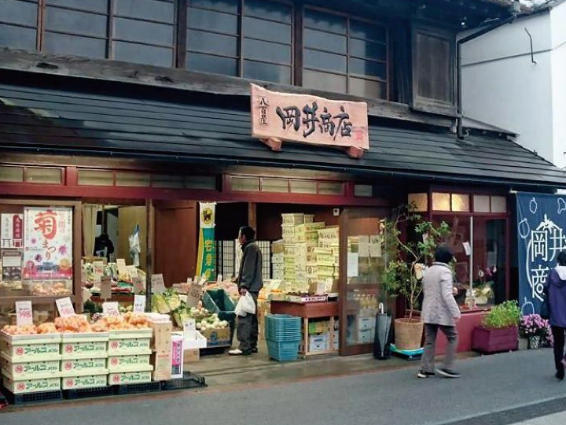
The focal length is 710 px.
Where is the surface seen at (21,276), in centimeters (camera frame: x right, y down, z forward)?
(-329, 81, 893)

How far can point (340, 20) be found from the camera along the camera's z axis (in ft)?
43.0

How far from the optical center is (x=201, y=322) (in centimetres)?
1179

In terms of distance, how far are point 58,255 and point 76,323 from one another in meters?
1.00

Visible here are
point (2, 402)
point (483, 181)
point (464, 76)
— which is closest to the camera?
point (2, 402)

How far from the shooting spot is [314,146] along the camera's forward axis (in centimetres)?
1128

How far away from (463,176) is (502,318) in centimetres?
253

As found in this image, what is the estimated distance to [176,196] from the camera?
9.92 meters

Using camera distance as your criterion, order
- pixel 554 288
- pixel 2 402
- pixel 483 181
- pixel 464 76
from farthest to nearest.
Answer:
pixel 464 76 → pixel 483 181 → pixel 554 288 → pixel 2 402

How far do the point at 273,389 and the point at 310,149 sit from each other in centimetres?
386

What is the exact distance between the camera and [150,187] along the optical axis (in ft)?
31.9

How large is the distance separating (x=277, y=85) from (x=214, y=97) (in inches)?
45.4

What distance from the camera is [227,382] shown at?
962 centimetres

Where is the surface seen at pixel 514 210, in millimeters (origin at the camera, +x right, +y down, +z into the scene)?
(4349, -37, 13331)

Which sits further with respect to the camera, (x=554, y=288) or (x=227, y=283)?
(x=227, y=283)

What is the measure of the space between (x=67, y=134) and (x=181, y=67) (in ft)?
9.68

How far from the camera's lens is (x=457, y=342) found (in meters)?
12.1

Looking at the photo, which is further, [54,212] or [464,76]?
[464,76]

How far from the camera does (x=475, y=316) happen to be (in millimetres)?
12376

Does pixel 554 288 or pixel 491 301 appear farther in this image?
pixel 491 301

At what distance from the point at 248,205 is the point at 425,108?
4.03m

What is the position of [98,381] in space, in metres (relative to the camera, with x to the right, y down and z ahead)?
(-2.22, 2.03, 8.56)

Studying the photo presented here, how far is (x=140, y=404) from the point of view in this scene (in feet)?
26.9
